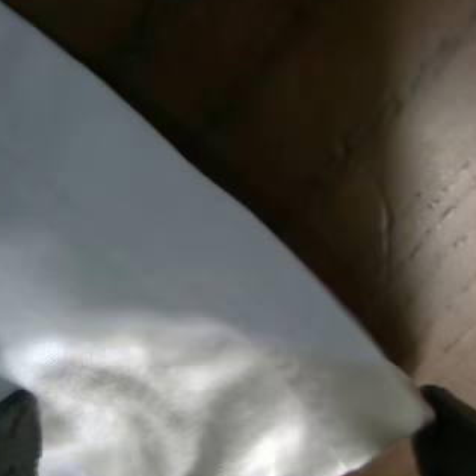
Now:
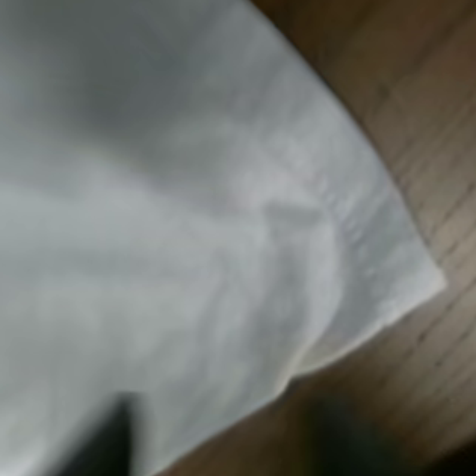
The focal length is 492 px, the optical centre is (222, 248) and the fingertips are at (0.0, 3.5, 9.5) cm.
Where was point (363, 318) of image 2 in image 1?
[319, 465]
